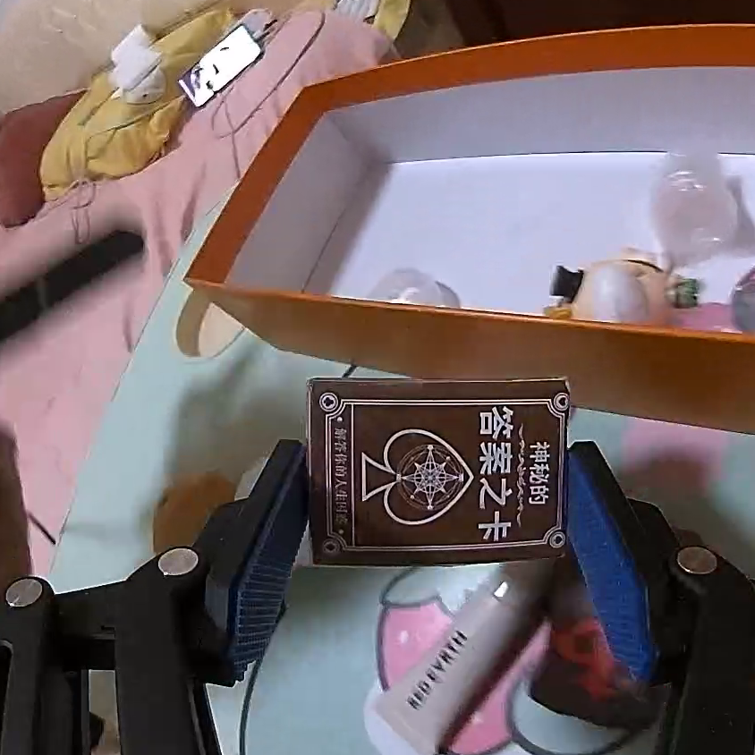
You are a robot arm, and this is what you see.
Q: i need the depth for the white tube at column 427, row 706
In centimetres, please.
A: Estimated at 14.2 cm.
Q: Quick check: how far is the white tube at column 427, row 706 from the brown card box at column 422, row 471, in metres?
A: It comes to 0.099 m.
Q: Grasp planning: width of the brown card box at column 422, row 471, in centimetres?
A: I'd say 5.1 cm.
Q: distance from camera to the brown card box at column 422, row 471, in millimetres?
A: About 107 mm.
